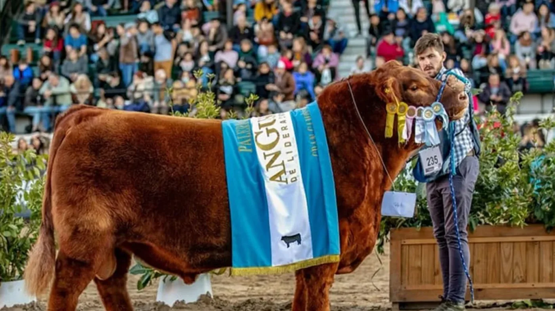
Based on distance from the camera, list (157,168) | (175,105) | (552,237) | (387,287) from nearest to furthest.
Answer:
(157,168)
(552,237)
(387,287)
(175,105)

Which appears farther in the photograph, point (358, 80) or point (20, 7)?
point (20, 7)

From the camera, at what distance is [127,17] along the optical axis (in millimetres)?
22531

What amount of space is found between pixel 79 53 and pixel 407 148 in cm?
1541

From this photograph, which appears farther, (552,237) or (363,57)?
(363,57)

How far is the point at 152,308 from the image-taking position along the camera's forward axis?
8180 mm

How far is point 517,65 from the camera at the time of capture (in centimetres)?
1794

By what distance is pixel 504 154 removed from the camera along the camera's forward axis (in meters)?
8.15

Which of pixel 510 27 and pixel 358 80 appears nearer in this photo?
pixel 358 80

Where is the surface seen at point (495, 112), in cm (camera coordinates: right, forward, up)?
(184, 837, 36)

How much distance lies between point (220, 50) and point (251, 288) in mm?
10370

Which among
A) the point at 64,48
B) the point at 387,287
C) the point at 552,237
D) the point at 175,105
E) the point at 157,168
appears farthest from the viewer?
the point at 64,48

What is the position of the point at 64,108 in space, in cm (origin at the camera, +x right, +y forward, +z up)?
(-413, 1920, 90)

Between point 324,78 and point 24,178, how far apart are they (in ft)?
36.2

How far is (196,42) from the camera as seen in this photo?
20109 millimetres

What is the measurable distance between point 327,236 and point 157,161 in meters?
1.13

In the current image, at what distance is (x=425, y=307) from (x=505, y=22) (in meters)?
12.8

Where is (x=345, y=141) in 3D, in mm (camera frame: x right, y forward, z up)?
(426, 6250, 89)

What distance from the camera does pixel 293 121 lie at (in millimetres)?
6254

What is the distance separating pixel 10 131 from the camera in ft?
62.5

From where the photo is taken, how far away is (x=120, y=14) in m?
22.7

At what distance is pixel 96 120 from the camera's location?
6.01 meters

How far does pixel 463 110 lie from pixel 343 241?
1201 millimetres
